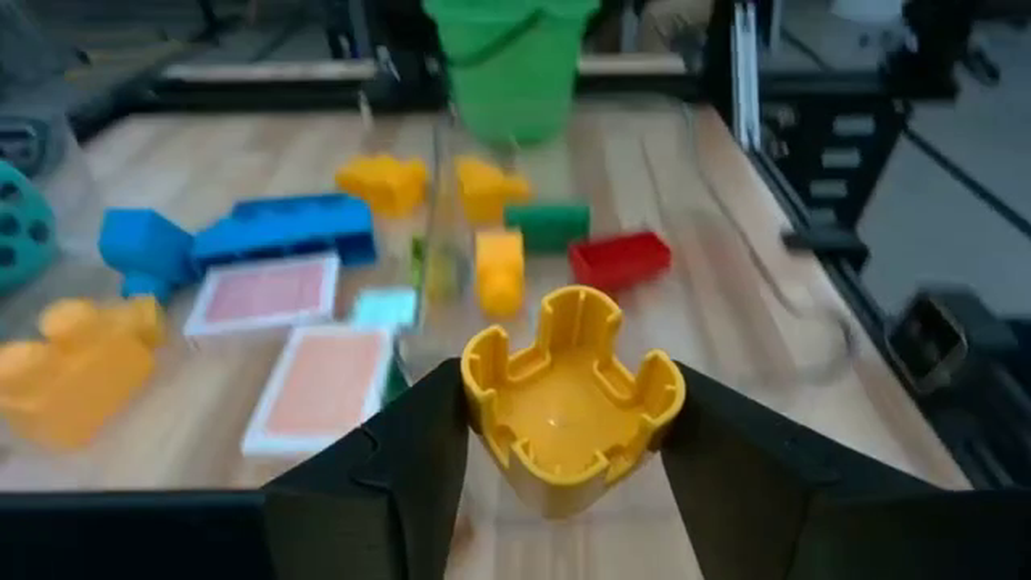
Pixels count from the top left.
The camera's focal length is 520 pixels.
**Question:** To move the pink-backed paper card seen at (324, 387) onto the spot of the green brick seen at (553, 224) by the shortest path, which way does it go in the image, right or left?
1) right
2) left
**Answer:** 1) right

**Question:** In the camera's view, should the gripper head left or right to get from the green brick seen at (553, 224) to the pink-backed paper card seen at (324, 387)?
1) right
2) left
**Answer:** 2) left

